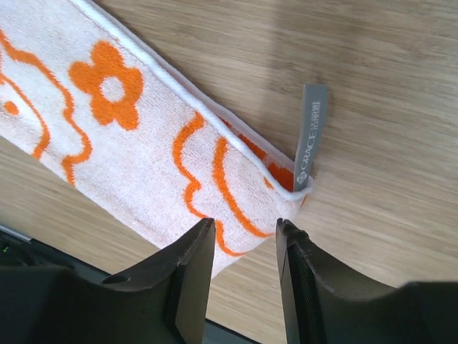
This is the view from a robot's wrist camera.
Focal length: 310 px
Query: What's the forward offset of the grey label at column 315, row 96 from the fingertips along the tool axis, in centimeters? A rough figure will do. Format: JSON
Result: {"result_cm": 4}
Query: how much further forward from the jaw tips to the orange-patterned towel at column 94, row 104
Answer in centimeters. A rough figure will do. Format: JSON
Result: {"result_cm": 8}
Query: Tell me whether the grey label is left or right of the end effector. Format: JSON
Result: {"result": "right"}
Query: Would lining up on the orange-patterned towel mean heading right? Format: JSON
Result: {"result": false}
